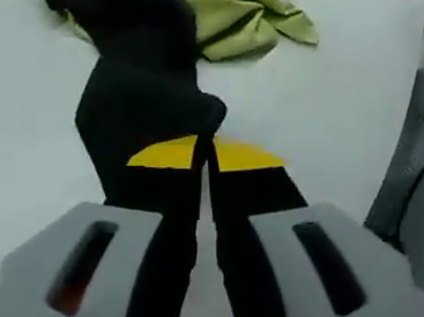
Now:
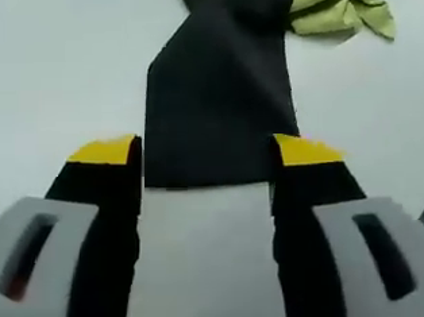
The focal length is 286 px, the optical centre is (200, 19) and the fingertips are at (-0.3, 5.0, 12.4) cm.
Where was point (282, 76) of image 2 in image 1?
[199, 106]
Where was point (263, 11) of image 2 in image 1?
[172, 45]
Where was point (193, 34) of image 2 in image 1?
[108, 79]
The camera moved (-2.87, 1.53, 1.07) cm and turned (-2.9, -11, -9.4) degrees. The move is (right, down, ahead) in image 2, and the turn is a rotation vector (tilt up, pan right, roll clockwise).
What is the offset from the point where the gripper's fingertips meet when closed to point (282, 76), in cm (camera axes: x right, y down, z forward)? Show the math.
Match in image 1: (199, 106)
Lens distortion: too large to triangulate
Estimated depth ≈ 18.7 cm
Right of the camera ≈ 5.6 cm
Down from the camera ≈ 3.9 cm
Offset = (right, down, depth) - fingertips = (5.6, 3.9, 18.7) - (-0.3, 5.0, 12.4) = (5.9, -1.1, 6.3) cm
Is that point where the fingertips would close? no
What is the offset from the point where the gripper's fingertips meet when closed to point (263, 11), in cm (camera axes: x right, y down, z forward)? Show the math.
Match in image 1: (172, 45)
Lens distortion: small
Without the rotation = (172, 45) rotated by (2.9, 11, 9.4) degrees = (224, 30)
Disparity in x = 224 - 263 = -39 px
Pixels from centre = 224 - 200 = 24 px
Depth = (focal length * move right - pixels from centre * move ahead) / disparity = (286 * (-2.87) - 24 * 1.07) / (-39) = (-820.82 - 25.68) / (-39) = -846.5 / (-39) = 21.7 cm
Right of the camera = (x - centre x) * depth / focal length = (263 - 200) * 21.7 / 286 = 4.8 cm
Down from the camera = (y - centre y) * depth / focal length = (11 - 19) * 21.7 / 286 = -0.6 cm
Offset = (right, down, depth) - fingertips = (4.8, -0.6, 21.7) - (-0.3, 5.0, 12.4) = (5.1, -5.6, 9.3) cm
Is that point where the fingertips would close? no
